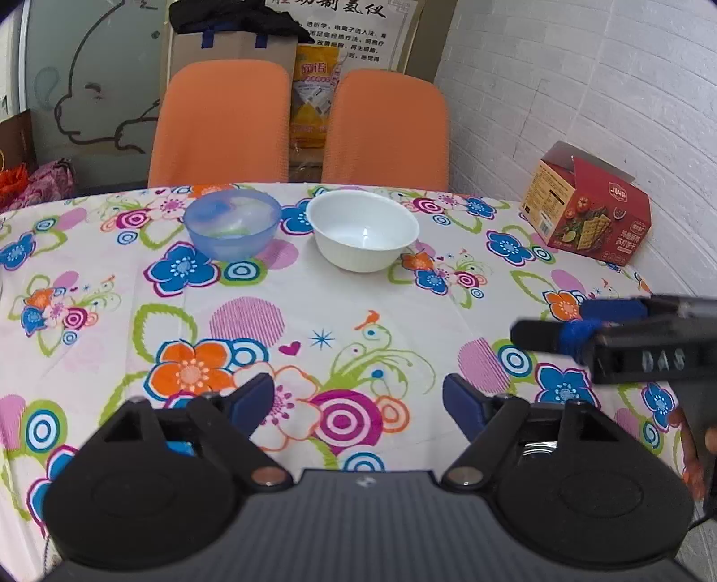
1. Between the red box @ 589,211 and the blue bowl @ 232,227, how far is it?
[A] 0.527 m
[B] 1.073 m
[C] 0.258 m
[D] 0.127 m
[A] 0.527 m
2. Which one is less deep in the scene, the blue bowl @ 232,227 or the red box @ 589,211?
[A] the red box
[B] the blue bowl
[B] the blue bowl
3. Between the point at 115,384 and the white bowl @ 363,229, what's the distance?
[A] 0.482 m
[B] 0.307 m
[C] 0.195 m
[B] 0.307 m
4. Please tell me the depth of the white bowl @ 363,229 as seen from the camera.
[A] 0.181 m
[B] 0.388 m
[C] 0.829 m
[B] 0.388 m
